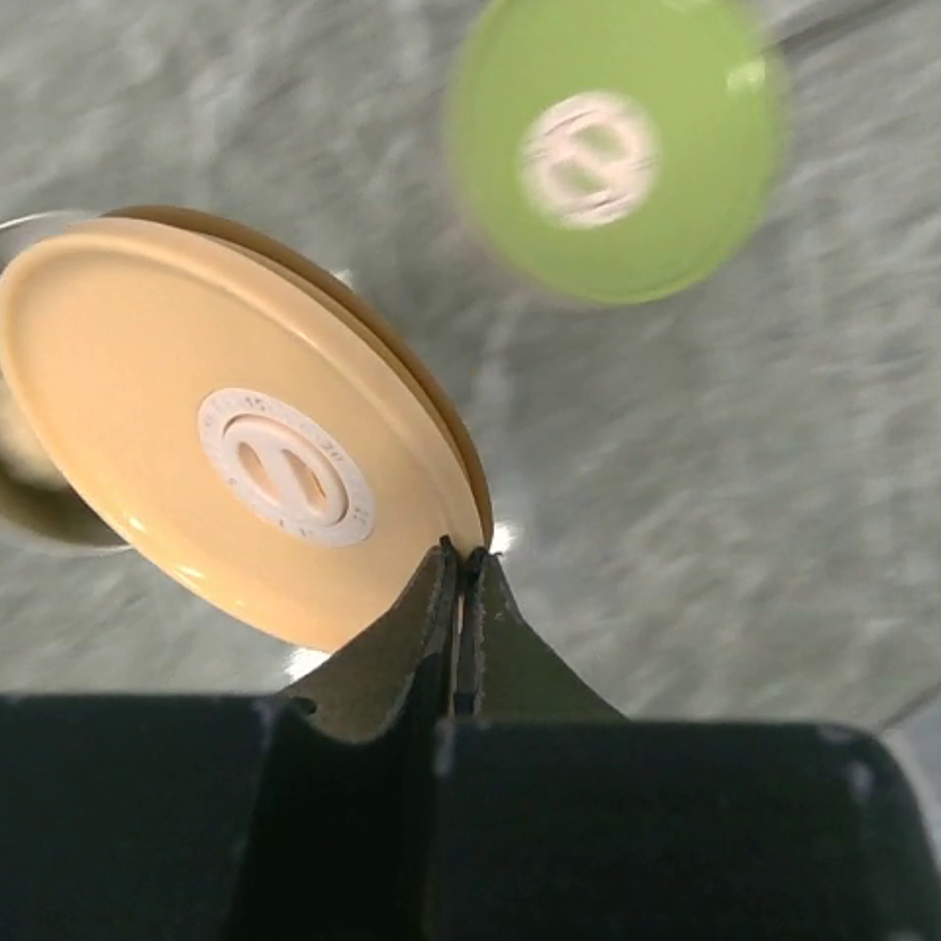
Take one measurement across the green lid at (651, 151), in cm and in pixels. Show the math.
True span ≈ 11.5 cm
Edges: (449, 151), (779, 151)
Span in the image = 779 - 449 = 330 px
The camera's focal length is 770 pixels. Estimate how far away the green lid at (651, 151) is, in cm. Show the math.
Depth = focal length · true span / span in the image = 770 · 11.5 / 330 = 26.8 cm
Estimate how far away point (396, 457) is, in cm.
13.2
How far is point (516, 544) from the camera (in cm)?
35.4
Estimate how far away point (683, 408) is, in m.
0.353
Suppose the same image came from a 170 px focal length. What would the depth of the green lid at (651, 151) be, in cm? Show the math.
Depth = focal length · true span / span in the image = 170 · 11.5 / 330 = 5.9 cm
